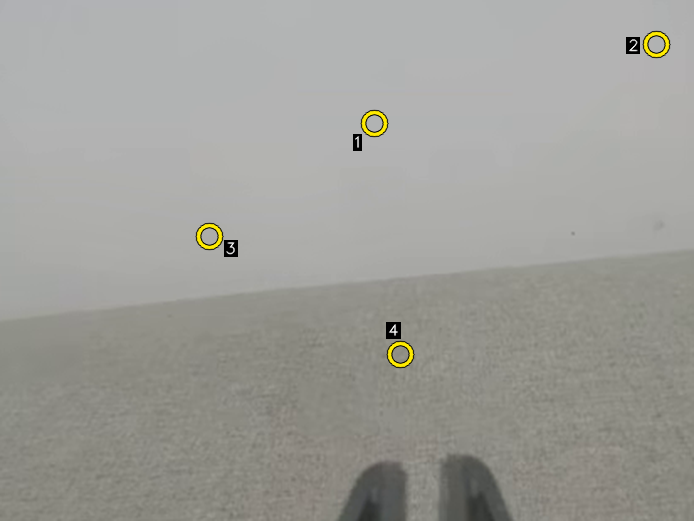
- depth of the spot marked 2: 0.580 m.
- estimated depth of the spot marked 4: 0.367 m.
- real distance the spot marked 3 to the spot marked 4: 0.335 m.
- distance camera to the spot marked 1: 0.623 m.
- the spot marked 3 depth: 0.670 m.
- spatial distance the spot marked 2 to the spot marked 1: 0.205 m.
